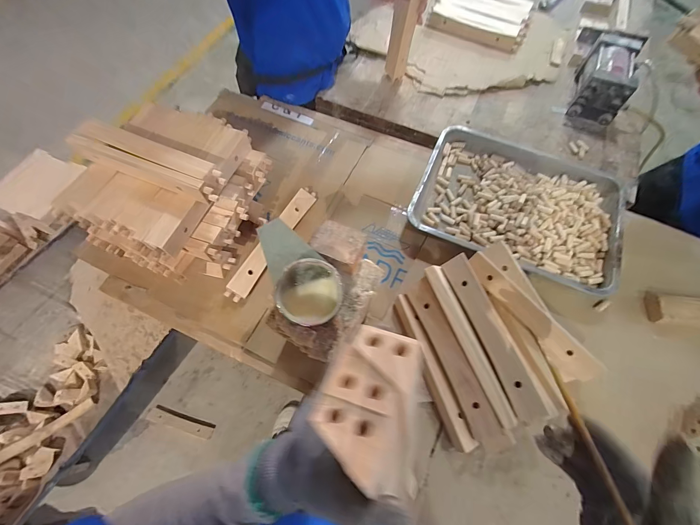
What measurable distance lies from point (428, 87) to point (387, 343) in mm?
814

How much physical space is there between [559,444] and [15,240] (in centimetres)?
180.4

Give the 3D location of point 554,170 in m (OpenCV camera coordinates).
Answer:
(0.448, -0.202, 0.677)

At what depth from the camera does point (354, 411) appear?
175 mm

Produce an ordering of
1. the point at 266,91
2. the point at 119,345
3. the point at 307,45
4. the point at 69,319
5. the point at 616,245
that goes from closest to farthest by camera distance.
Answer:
the point at 616,245 < the point at 307,45 < the point at 266,91 < the point at 119,345 < the point at 69,319

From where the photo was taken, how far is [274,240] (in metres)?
0.41

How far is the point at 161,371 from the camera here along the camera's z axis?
1234mm

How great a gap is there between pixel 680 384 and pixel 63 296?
1718 millimetres

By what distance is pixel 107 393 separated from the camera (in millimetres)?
1072

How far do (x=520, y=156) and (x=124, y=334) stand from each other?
1.23 m

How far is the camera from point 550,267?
1.883ft

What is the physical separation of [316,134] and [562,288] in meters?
0.62

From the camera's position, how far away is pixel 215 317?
1.836 ft

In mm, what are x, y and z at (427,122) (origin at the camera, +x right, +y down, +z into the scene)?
(189, -341, 755)

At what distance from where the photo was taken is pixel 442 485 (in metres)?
0.45

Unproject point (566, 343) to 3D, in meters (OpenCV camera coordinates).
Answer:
(0.336, 0.126, 0.479)

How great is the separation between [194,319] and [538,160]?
0.78 meters

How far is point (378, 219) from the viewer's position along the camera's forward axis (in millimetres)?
653

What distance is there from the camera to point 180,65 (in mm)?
2015

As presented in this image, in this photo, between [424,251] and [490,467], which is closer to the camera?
[490,467]

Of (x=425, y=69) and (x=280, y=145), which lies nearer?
(x=280, y=145)

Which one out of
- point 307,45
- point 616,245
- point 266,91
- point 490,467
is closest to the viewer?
point 490,467

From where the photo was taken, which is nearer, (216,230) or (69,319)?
(216,230)
